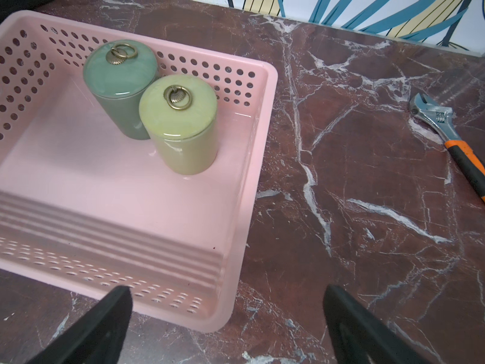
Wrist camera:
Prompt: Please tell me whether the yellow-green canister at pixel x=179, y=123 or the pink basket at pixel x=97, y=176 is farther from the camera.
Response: the pink basket

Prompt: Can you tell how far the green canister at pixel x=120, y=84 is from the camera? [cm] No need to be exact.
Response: approximately 21 centimetres

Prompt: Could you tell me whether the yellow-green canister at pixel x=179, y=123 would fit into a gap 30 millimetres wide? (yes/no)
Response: no

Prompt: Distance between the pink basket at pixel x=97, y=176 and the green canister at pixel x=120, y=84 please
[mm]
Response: approximately 119 millimetres

